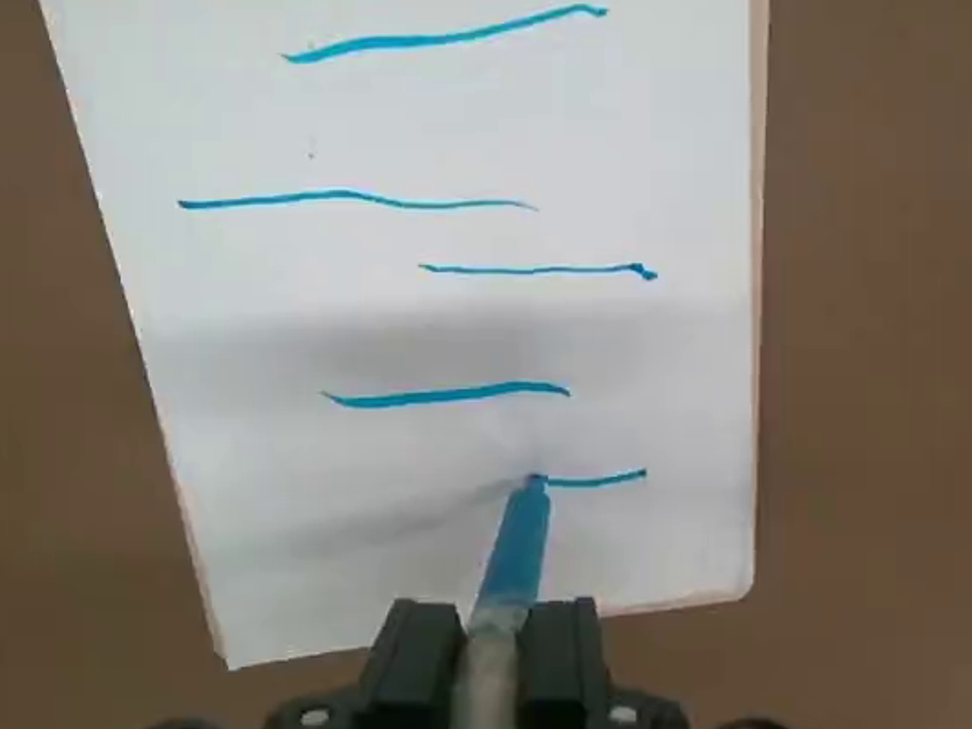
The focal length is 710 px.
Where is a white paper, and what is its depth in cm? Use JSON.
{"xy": [327, 512], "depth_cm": 26.8}
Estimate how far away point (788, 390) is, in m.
0.28
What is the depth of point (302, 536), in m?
0.27
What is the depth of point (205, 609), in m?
0.27
